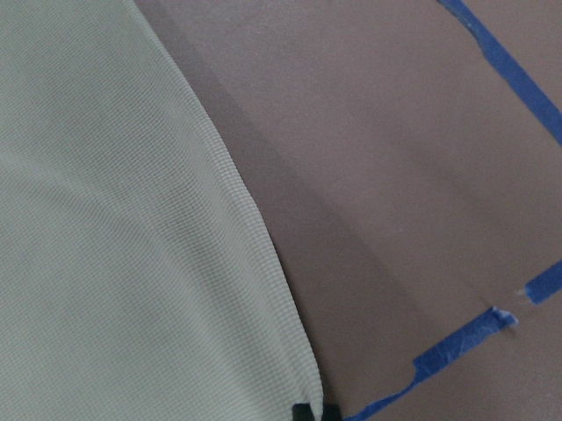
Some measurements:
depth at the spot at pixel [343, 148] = 204 millimetres
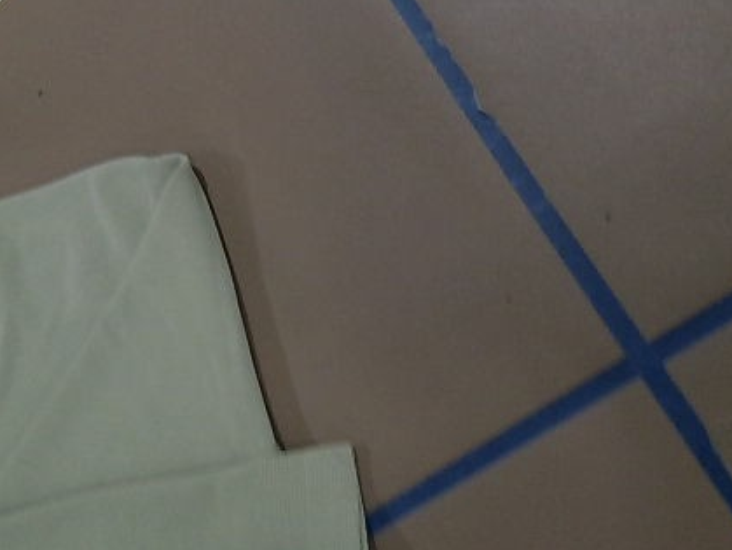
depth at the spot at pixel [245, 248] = 419 millimetres
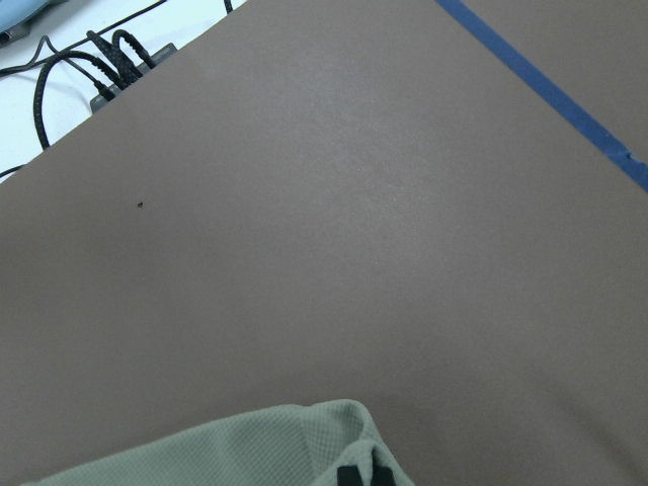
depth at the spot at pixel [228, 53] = 296 millimetres
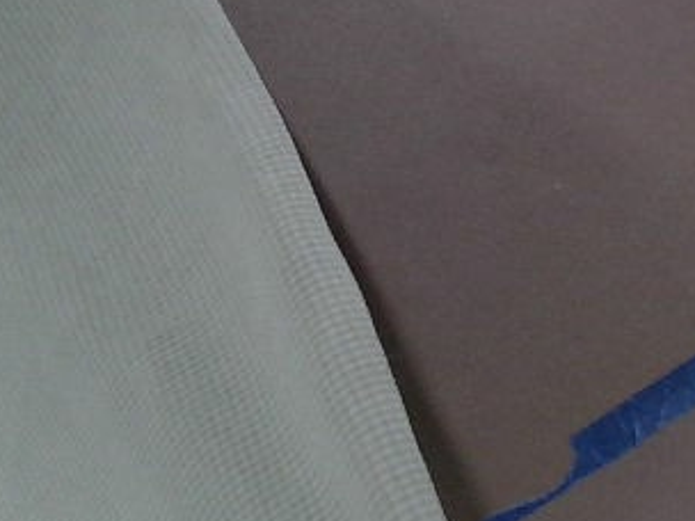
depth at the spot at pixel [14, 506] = 259 millimetres
